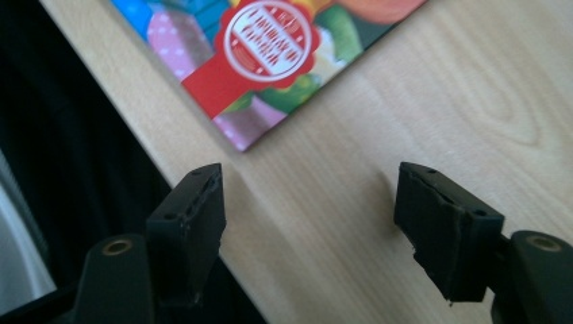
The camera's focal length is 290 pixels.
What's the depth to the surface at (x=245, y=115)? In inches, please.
4.3 inches.
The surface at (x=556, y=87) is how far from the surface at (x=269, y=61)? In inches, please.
4.4 inches.
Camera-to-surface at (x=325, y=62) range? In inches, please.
4.5 inches.
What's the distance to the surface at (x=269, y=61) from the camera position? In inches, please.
4.5 inches.
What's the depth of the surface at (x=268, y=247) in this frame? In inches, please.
4.2 inches.
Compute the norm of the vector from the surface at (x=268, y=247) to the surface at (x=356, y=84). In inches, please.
2.8 inches.
